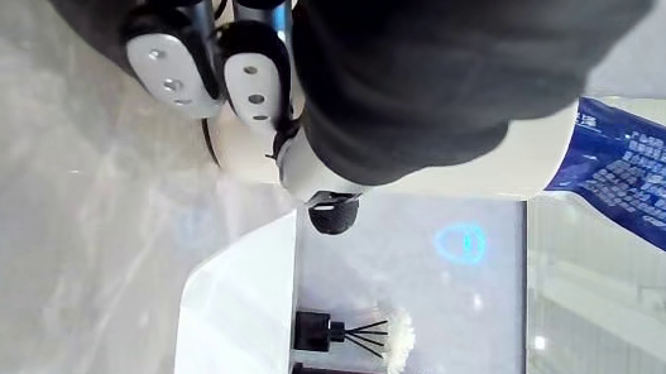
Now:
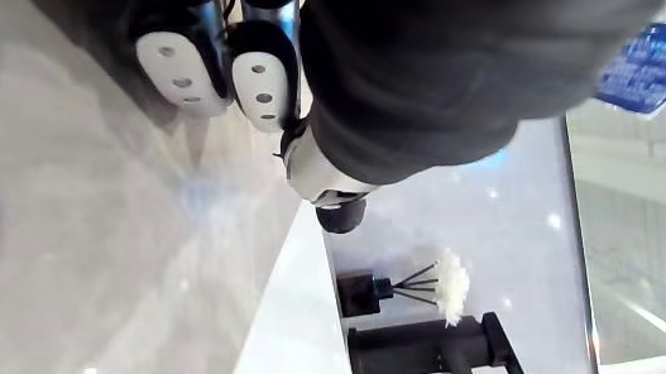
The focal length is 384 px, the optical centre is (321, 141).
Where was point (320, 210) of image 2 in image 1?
on the gripper
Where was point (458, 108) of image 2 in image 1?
on the gripper
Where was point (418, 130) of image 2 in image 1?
on the gripper
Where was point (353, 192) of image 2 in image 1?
on the gripper
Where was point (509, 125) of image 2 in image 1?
on the gripper
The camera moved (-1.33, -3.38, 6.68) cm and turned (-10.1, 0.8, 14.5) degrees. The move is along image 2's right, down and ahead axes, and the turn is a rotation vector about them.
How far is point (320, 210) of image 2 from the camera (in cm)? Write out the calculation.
Match in image 1: it moves with the camera, so can't triangulate
Depth by eye ~ 14.1 cm
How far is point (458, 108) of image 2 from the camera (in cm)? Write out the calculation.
Match in image 1: it moves with the camera, so can't triangulate
Depth by eye ~ 6.1 cm
